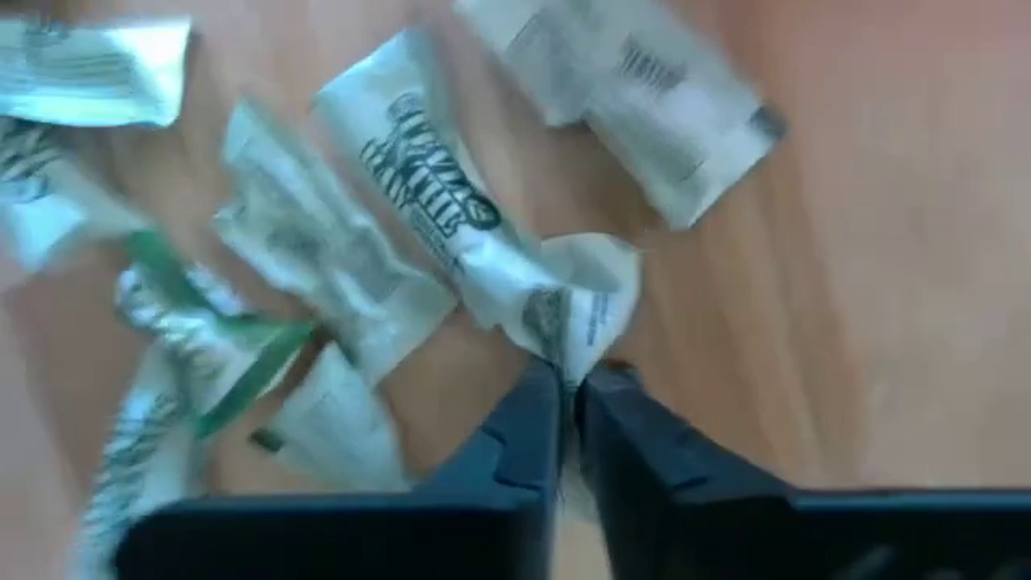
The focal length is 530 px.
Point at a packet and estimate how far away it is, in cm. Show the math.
Pixel: (553, 289)
Opposite edges: (345, 72), (611, 342)
Apparent span = sqrt((611 - 345)^2 + (342 - 72)^2) = 379 px
True span: about 7.8 cm
Distance = focal length * true span / apparent span = 530 * 7.8 / 379 = 10.9 cm
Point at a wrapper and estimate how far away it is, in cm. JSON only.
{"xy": [609, 65], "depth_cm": 10.0}
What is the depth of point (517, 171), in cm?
10.7
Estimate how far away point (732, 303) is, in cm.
10.5
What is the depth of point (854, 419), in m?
0.105
